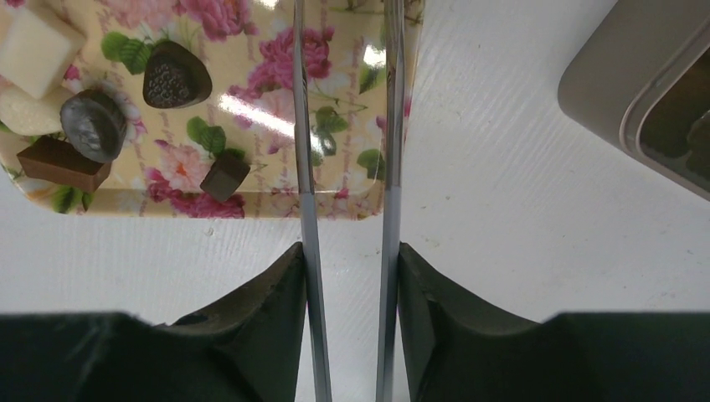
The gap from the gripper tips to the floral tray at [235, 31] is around 12 centimetres.
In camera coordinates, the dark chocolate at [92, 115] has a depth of 17 centimetres.
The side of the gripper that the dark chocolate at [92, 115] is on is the left.
